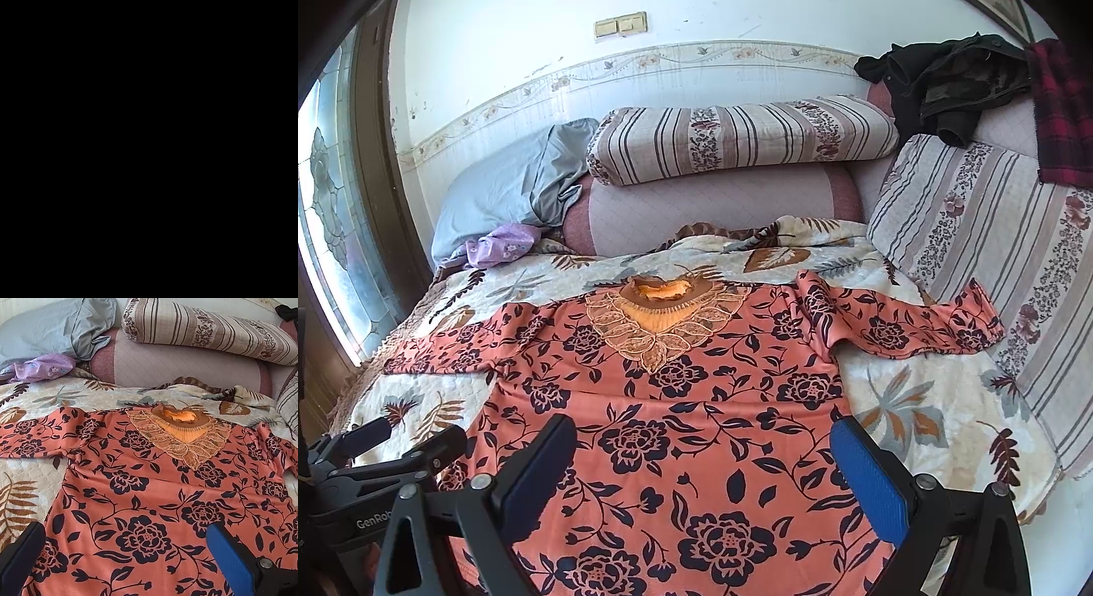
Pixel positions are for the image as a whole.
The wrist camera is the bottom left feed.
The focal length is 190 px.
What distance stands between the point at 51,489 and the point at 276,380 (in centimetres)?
96.8

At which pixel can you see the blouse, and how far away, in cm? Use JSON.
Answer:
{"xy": [156, 518], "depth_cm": 26.7}

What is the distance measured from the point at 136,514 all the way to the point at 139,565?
80mm

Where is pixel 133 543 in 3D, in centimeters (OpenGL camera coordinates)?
(-1.9, -13.1, -23.5)

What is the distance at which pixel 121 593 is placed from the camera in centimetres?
17.8

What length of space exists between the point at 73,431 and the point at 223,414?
0.452 meters

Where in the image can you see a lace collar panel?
[179, 441]

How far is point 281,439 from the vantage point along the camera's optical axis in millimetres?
473

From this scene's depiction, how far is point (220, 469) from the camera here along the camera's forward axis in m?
0.380

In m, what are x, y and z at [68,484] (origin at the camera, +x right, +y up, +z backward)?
(-0.135, -0.062, -0.293)

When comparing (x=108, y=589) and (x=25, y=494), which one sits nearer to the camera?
(x=108, y=589)

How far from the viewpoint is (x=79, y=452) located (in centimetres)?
34.3

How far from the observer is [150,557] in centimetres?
22.1

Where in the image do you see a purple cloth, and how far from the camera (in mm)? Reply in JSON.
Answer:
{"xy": [42, 367], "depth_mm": 539}

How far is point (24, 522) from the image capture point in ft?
0.752

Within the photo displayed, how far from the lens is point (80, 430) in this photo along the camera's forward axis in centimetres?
41.2

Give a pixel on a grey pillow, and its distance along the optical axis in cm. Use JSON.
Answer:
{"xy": [51, 333], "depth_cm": 58.6}

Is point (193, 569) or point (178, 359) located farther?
point (178, 359)

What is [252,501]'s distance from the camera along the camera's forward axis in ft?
0.999

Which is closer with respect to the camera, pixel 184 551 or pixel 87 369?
pixel 184 551

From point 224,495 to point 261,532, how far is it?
99 mm

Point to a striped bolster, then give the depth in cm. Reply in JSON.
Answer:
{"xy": [209, 330], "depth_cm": 52.7}
